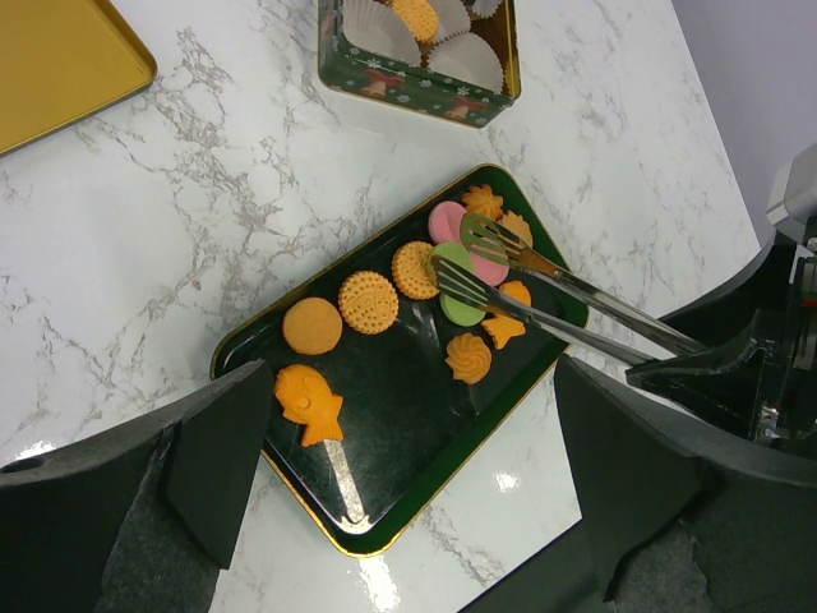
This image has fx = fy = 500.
To increase the gap between the green cookies and the orange fish by moving only the green cookies, do I sweep it right or left in the image? Answer: right
Moving the center of a region of interest from the orange fish over to the green cookies, is the horizontal move to the right or left? Answer: right
